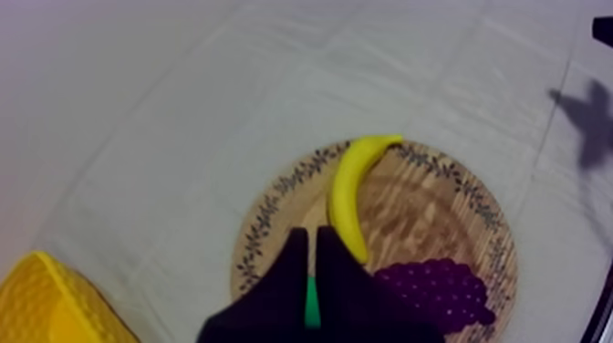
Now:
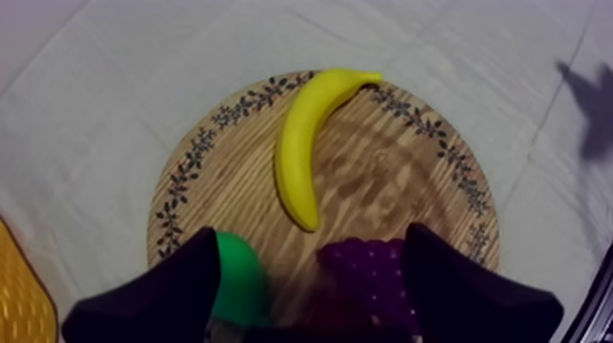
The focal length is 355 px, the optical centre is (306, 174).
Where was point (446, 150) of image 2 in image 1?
[461, 185]
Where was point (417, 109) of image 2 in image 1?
[434, 158]
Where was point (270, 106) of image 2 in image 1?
[319, 172]
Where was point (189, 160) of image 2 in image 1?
[259, 221]
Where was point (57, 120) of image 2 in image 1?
[136, 199]
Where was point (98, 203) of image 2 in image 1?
[183, 264]
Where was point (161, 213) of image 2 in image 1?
[240, 265]
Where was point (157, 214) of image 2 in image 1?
[237, 266]
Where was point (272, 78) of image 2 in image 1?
[317, 151]
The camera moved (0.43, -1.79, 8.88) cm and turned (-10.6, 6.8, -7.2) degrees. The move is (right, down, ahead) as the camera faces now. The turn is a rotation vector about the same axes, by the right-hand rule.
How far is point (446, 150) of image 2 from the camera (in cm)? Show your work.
Same point in image 1: (461, 185)
Lens distortion: too large to triangulate
Estimated depth ≈ 32.0 cm
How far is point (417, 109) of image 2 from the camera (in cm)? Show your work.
Same point in image 1: (434, 158)
Lens distortion: too large to triangulate
Estimated depth ≈ 33.2 cm
